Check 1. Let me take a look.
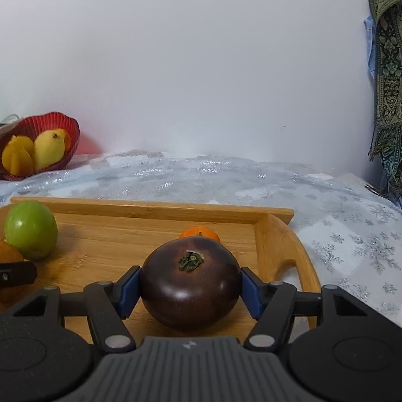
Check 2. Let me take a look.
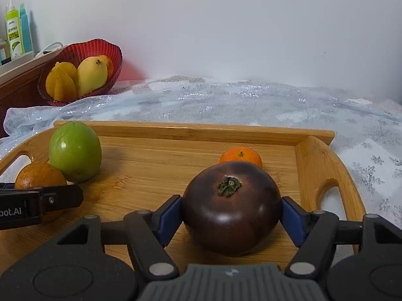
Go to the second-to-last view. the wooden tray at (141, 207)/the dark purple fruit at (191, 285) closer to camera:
The dark purple fruit
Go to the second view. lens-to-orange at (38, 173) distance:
15 centimetres
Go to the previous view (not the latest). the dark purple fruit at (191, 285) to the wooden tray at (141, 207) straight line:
17 centimetres
